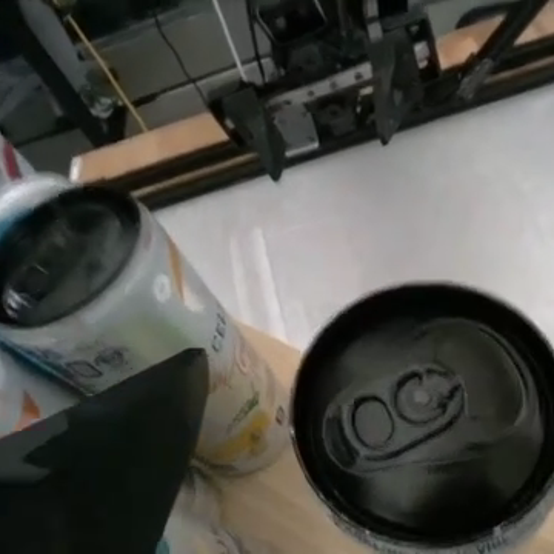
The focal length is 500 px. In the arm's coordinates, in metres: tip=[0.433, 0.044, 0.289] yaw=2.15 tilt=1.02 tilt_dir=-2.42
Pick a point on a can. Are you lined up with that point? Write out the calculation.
Can: pixel (430, 414)
Going straight down, the gripper lands at: (379, 369)
Error right in the image ≈ 0.009 m
Error up in the image ≈ -0.012 m
Image right, in the arm's axes = (cos(yaw), sin(yaw)) = (cos(2.15), sin(2.15)) = (-0.547, 0.837)
Image up, in the arm's axes = (-sin(yaw), cos(yaw)) = (-0.837, -0.547)
Move = error right * image right + error up * image up = 0.009 * (-0.547, 0.837) + (-0.012) * (-0.837, -0.547) = (0.005, 0.014) m
Target = tip + move = (0.433, 0.044) + (0.005, 0.014) = (0.438, 0.058) m
Length of the move = sqrt(0.005^2 + 0.014^2) = 0.015 m
Lined up (within 0.02 m)? 0.015 < 0.02, so yes
